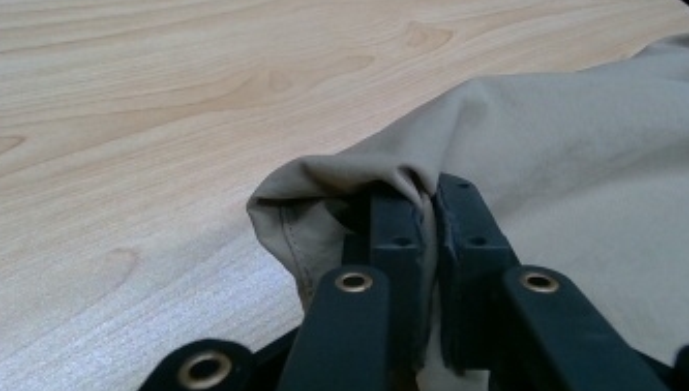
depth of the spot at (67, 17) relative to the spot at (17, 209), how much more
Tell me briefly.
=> Something like 5.6 cm.
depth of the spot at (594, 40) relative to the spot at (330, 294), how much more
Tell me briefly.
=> Something like 24.9 cm.
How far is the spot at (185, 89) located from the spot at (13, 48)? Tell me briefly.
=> Estimated: 7.1 cm.
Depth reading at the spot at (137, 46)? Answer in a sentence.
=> It's roughly 21.5 cm from the lens.
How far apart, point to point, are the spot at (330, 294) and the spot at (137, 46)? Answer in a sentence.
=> My estimate is 19.3 cm.
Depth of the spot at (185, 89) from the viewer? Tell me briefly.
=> 20.6 cm from the camera.
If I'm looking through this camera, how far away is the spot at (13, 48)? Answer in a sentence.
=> It's 19.9 cm away.
